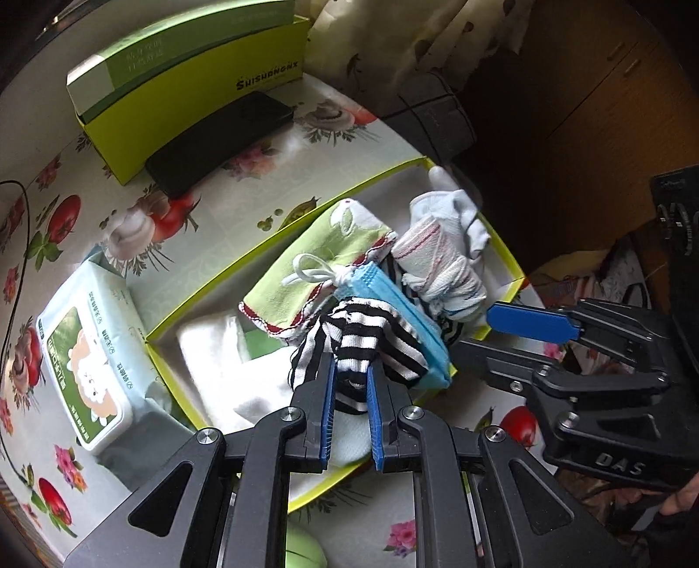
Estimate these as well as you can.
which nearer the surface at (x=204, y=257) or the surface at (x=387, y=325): the surface at (x=387, y=325)
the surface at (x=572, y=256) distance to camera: 68.6 cm
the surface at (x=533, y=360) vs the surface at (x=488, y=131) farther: the surface at (x=488, y=131)
